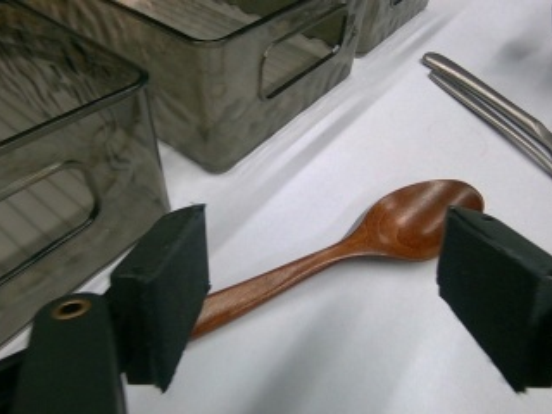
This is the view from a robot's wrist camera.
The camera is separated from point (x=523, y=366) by 0.068 meters.
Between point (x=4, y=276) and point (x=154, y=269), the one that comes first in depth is point (x=154, y=269).
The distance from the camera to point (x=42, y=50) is 0.180 meters.
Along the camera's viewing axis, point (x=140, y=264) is 0.072 meters out.
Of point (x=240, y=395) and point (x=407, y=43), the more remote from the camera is point (x=407, y=43).
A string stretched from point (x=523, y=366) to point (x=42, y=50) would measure 0.218 meters.
